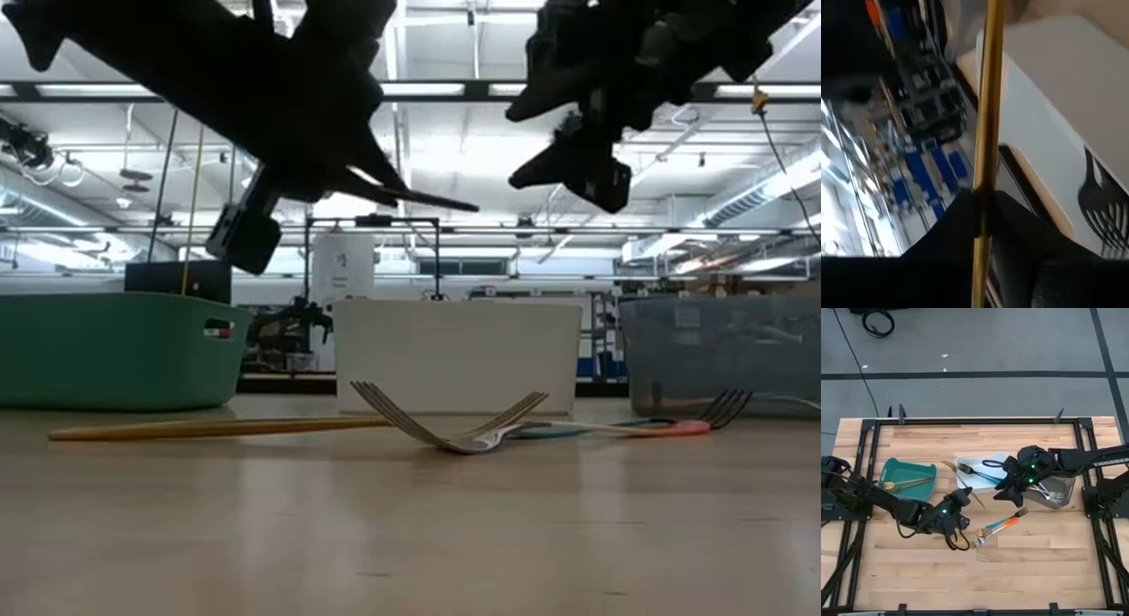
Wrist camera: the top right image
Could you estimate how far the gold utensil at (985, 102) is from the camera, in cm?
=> I'd estimate 9.1 cm.
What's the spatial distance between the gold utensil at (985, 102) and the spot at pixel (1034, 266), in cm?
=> ~5.2 cm
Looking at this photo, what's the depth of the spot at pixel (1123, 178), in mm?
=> Around 136 mm.
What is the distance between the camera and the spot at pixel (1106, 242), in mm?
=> Approximately 226 mm.
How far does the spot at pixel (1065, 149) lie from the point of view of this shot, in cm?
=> Roughly 30.2 cm from the viewpoint.
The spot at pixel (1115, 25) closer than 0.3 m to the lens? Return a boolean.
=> True
